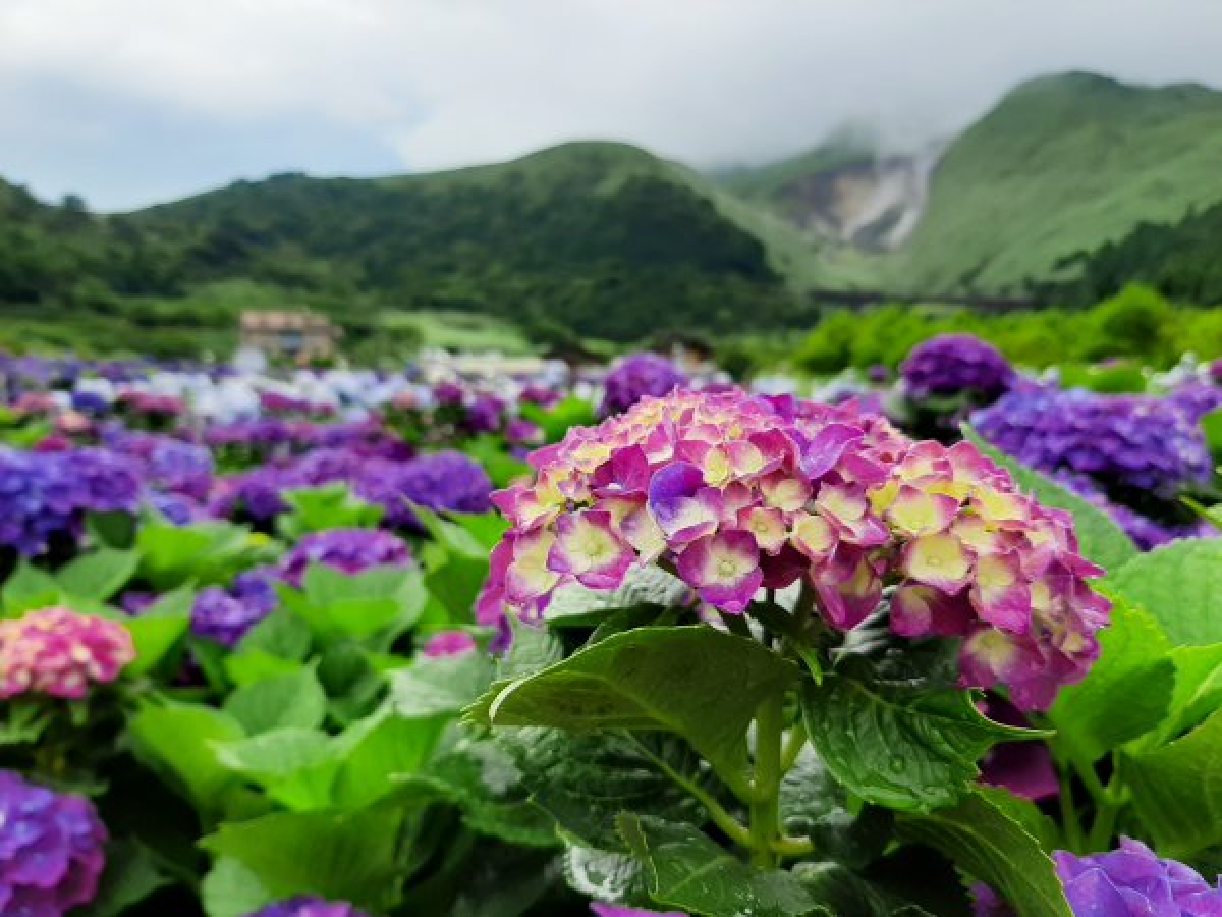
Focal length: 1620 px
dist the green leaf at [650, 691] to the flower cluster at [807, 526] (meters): 0.070
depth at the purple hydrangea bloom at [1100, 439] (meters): 1.056
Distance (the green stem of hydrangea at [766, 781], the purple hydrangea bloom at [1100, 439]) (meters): 0.607
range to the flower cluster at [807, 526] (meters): 0.488
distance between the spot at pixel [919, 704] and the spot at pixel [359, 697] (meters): 0.513
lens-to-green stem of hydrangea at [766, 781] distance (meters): 0.524
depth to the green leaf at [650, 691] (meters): 0.497
